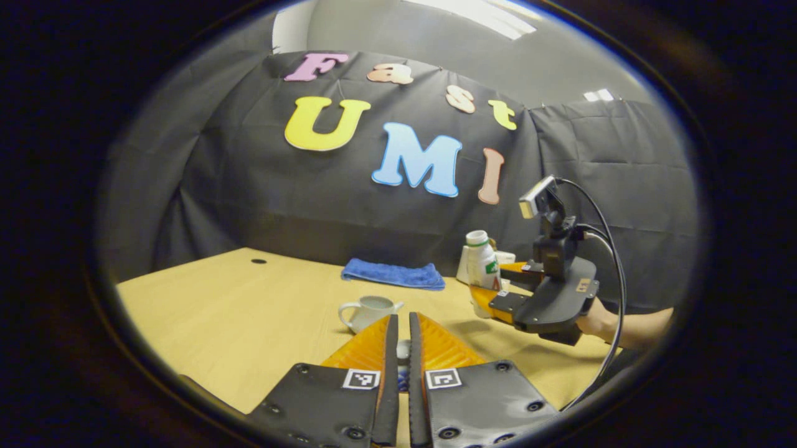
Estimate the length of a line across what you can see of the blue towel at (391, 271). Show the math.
Physical span ≈ 36.4 cm
Edges: (345, 266), (442, 278)
Span in pixels = √((442 − 345)² + (278 − 266)²) = 98 px
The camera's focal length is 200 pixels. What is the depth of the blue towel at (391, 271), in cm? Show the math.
Depth = focal length × physical span / span in pixels = 200 × 36.4 / 98 = 74.3 cm
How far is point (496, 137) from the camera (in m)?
0.917
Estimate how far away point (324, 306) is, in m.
0.403
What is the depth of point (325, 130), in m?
0.723
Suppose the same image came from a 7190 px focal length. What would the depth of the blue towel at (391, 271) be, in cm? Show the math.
Depth = focal length × physical span / span in pixels = 7190 × 36.4 / 98 = 2670.6 cm
